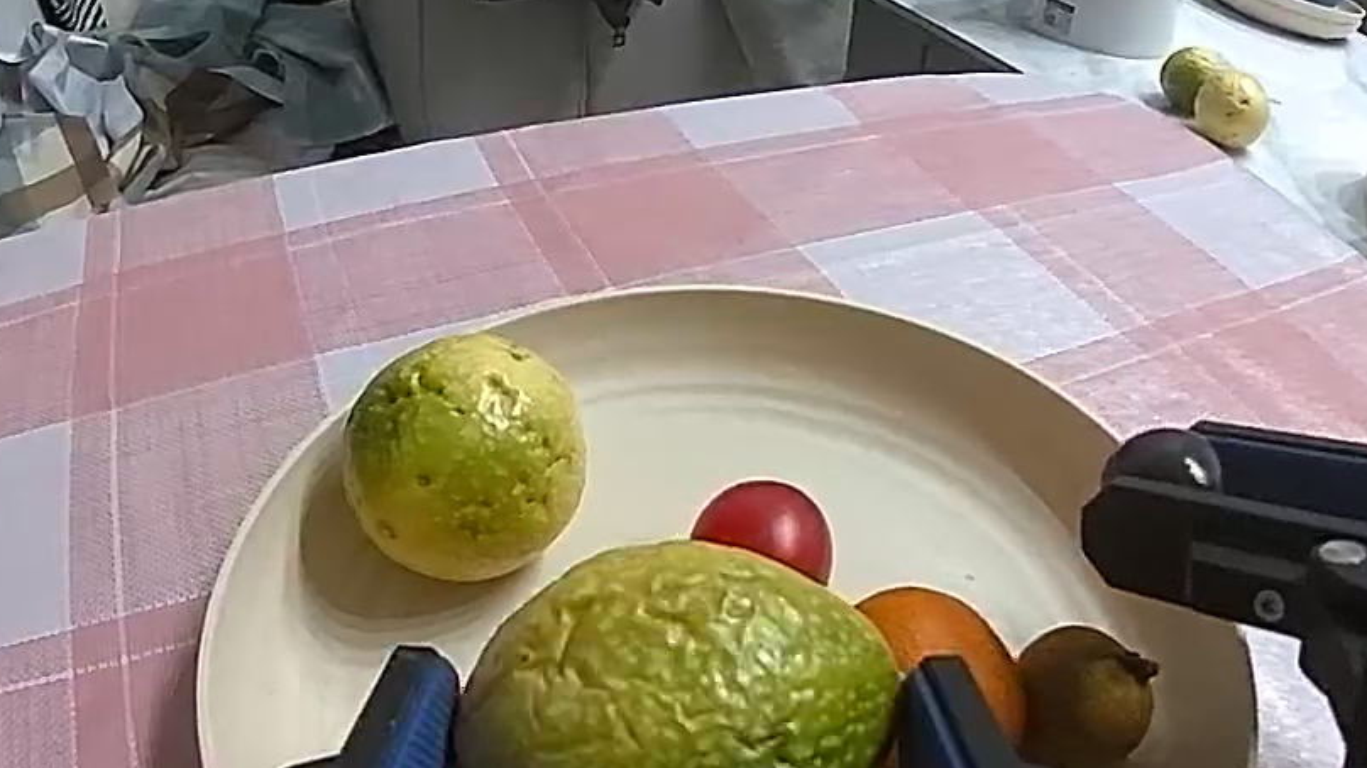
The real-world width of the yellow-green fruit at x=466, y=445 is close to 1.8 inches.
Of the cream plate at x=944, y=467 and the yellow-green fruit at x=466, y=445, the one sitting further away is the cream plate.
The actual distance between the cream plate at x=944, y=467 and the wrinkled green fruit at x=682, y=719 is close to 6.2 inches.
